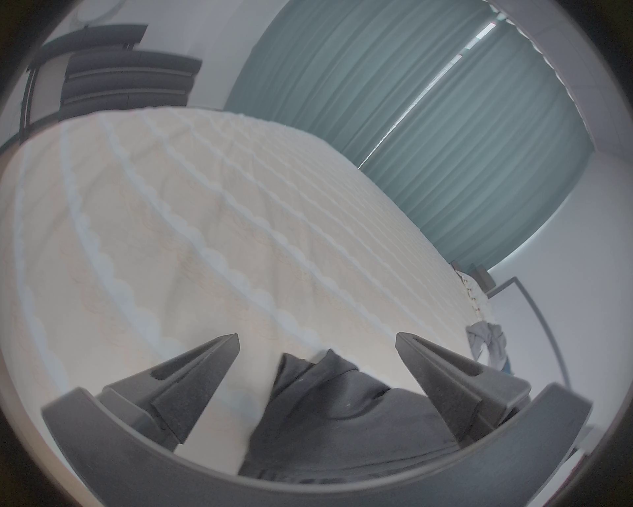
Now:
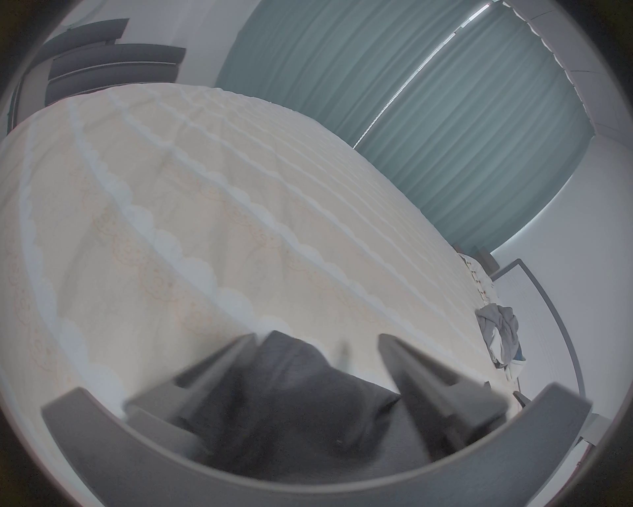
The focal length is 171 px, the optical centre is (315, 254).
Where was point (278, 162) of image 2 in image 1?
[301, 201]
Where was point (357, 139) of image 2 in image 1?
[362, 160]
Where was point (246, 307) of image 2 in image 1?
[294, 322]
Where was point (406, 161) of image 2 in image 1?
[409, 182]
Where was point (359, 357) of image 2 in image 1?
[362, 357]
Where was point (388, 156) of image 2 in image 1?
[392, 176]
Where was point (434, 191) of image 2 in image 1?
[434, 211]
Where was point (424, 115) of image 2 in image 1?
[427, 138]
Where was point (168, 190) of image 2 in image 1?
[229, 235]
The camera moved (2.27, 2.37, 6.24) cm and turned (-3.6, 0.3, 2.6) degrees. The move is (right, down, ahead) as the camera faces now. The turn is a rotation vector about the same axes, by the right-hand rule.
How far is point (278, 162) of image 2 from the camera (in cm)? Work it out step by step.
Same point in image 1: (301, 201)
Lens distortion: too large to triangulate
Depth ≈ 23.3 cm
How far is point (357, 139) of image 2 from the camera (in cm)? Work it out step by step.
Same point in image 1: (362, 160)
Lens distortion: too large to triangulate
Depth ≈ 128.4 cm
